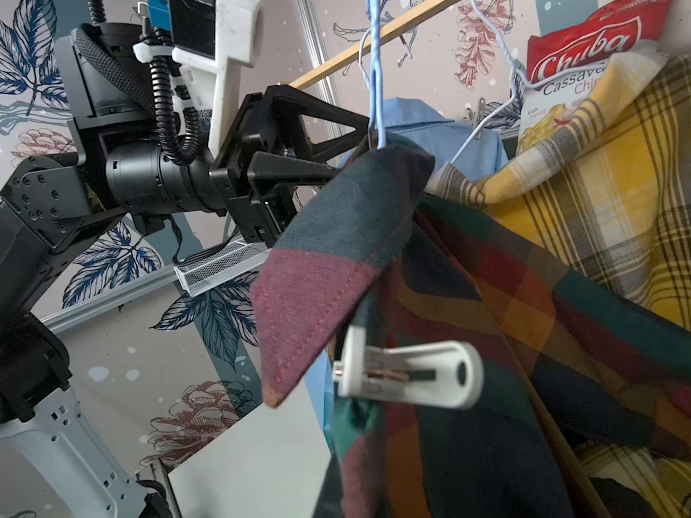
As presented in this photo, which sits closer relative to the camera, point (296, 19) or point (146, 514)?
point (146, 514)

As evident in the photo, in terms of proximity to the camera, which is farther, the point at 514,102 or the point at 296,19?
the point at 296,19

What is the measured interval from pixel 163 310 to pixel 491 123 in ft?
2.59

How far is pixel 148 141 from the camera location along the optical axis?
0.28 m

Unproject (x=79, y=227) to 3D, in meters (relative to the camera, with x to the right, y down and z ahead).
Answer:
(-0.219, -0.024, 0.287)

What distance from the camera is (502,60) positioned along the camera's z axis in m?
0.64

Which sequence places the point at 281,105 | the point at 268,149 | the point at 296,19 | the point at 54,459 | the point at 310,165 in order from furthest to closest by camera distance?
the point at 296,19
the point at 54,459
the point at 281,105
the point at 268,149
the point at 310,165

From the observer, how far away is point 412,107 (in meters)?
0.44

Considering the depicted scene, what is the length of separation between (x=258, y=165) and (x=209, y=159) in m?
0.06

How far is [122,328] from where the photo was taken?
2.379ft

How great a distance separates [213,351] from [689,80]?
2.967ft

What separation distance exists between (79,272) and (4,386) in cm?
37.7

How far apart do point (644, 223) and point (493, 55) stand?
0.43 metres

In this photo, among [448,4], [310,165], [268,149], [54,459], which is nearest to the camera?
[310,165]

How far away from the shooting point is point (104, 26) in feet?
0.82

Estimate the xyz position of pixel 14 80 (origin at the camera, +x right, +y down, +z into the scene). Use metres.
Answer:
(-0.576, -0.288, 0.617)

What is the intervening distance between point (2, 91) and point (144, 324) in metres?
0.45

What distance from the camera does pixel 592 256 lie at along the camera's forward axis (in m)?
0.37

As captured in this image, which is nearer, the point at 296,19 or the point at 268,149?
the point at 268,149

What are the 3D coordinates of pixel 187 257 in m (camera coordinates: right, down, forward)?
(-0.362, -0.002, 0.796)

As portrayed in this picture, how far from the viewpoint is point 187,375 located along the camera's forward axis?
0.81m

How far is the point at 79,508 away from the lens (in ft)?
1.37

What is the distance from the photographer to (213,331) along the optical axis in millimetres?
838
